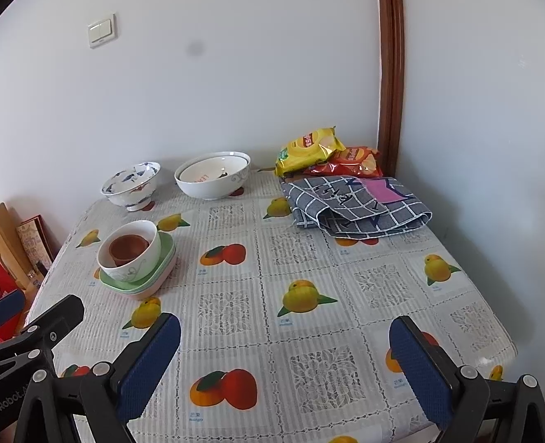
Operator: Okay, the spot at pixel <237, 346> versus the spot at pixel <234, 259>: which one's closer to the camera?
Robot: the spot at pixel <237, 346>
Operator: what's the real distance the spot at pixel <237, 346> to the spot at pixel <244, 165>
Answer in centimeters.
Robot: 46.5 cm
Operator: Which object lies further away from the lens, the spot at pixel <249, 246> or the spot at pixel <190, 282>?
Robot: the spot at pixel <249, 246>
